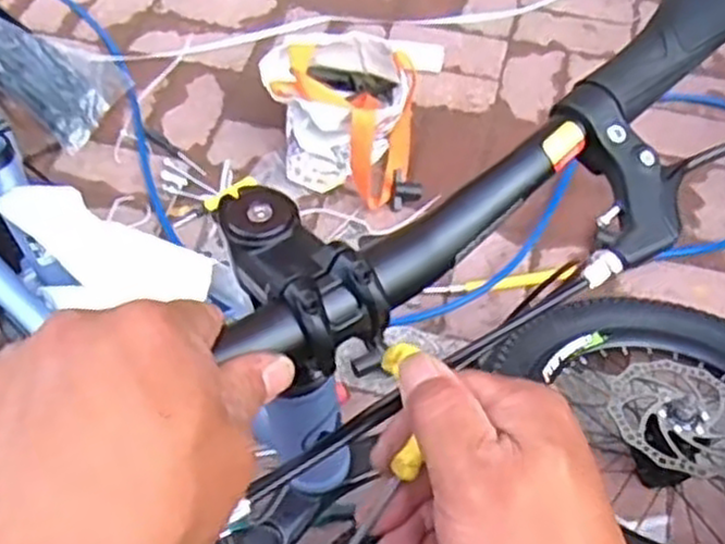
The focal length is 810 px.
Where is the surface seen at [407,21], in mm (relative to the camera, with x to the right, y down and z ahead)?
(78, -434, 1397)

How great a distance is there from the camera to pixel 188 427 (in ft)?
0.835

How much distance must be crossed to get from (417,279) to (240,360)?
0.299ft

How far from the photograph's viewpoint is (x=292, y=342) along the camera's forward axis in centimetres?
34.1

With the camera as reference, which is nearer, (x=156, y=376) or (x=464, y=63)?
(x=156, y=376)

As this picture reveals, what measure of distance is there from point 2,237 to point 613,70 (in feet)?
2.120

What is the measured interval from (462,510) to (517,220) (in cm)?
85.5

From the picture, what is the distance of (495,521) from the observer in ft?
0.937

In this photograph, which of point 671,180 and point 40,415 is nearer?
point 40,415

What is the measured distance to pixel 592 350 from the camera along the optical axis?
3.111 ft

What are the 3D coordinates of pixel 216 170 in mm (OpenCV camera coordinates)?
(-213, -148, 1178)

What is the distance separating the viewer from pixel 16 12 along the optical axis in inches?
55.50

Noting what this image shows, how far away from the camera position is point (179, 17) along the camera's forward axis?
1.395 meters

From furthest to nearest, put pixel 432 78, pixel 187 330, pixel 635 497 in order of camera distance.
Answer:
1. pixel 432 78
2. pixel 635 497
3. pixel 187 330

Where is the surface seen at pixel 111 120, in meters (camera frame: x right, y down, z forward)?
(-0.377, -0.228, 1.213)

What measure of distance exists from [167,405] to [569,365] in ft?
2.452

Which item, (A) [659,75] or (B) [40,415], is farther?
(A) [659,75]

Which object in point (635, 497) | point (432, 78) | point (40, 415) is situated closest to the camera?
point (40, 415)

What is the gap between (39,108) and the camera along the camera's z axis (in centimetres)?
121.0

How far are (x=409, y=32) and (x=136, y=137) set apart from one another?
1.629 feet

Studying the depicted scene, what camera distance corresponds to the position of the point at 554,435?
0.981ft

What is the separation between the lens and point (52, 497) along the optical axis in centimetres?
23.8

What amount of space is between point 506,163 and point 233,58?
3.527ft
